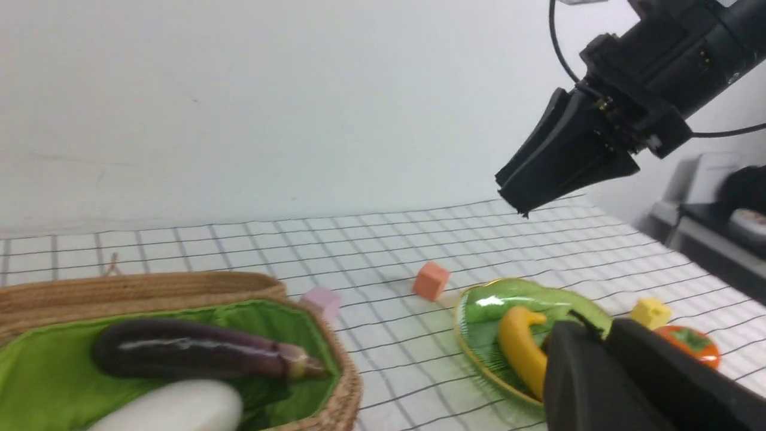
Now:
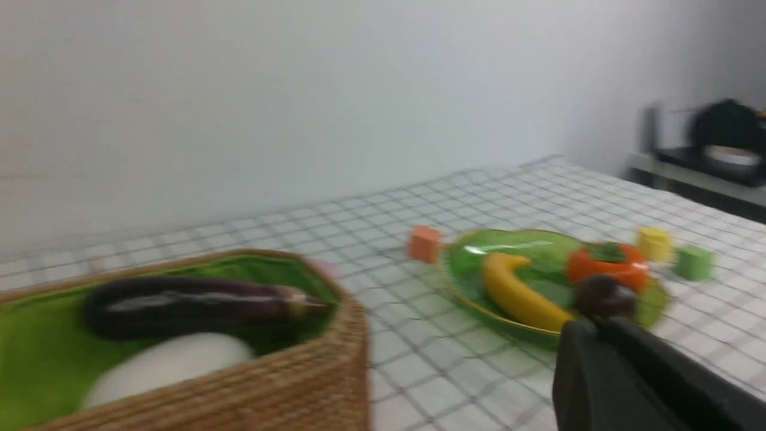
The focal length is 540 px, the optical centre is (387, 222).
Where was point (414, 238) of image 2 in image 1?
[423, 274]
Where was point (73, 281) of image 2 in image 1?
[94, 311]
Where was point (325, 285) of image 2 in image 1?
[329, 349]
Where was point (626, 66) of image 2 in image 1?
hidden
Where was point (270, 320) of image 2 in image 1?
[271, 378]
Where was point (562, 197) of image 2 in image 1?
[578, 245]
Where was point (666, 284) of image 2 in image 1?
hidden
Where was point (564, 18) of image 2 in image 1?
hidden
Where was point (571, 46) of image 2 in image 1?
hidden
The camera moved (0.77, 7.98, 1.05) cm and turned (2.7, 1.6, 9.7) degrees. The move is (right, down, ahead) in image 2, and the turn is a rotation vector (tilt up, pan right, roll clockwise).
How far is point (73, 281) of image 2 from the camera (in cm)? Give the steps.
Same point in image 1: (94, 311)
Lens distortion: small
Without the rotation = (94, 311) rotated by (-2.7, -1.6, -9.7) degrees = (93, 390)
Disparity in y = 390 - 281 = 109 px
Pixels from centre = 390 - 222 = 168 px
Depth = (focal length × move down - pixels from centre × move ahead) / disparity = (540 × 7.98 - 168 × 1.05) / 109 = (4309.2 - 176.4) / 109 = 4132.8 / 109 = 37.9 cm
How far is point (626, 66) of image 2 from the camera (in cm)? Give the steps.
Same point in image 1: hidden, so can't triangulate
Depth ≈ 126.0 cm
